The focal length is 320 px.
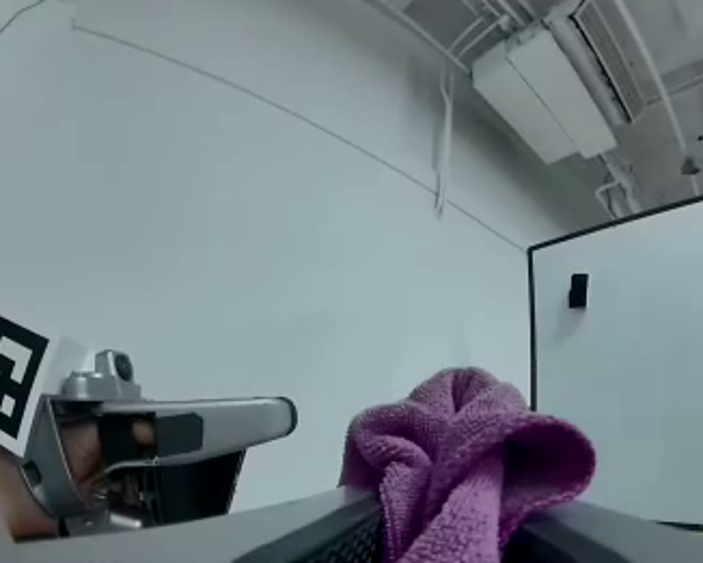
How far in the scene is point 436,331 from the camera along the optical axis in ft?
4.260

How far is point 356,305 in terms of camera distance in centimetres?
115.4

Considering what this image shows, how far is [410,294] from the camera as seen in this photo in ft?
4.218

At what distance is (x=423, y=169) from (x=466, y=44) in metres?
0.985

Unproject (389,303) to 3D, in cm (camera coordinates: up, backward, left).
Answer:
(-8.0, -122.2, -13.9)

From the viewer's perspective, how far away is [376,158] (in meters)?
1.400

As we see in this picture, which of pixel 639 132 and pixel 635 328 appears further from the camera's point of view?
pixel 639 132

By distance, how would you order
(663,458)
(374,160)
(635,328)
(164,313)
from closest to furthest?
(663,458) → (635,328) → (164,313) → (374,160)

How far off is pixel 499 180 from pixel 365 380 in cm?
159.2

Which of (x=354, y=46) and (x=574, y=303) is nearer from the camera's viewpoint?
(x=574, y=303)

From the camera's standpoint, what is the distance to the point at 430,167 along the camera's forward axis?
1576 millimetres

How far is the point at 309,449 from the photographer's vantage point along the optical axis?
920 mm

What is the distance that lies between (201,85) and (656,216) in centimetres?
153.7

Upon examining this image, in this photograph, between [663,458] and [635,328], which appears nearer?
[663,458]

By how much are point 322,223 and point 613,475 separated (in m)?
1.203

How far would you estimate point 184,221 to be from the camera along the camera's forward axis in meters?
0.954

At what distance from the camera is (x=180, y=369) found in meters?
0.835

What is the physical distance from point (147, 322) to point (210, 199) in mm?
401

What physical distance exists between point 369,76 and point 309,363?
4.587ft

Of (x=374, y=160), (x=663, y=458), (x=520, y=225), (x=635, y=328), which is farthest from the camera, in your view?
(x=520, y=225)

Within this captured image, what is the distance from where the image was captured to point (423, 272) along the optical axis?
1.352 meters

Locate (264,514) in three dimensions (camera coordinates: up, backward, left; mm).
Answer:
(-59, -74, 26)

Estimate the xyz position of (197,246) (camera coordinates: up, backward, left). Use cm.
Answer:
(10.3, -95.4, 44.5)
